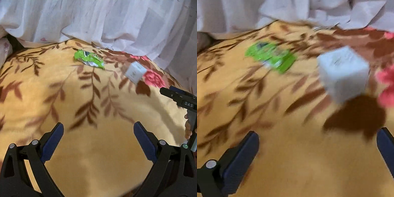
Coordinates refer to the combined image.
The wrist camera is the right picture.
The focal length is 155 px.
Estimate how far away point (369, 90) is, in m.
0.27
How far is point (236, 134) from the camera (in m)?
0.24
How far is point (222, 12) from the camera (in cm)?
44.2
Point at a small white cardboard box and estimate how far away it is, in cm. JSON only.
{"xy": [343, 74], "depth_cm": 22.3}
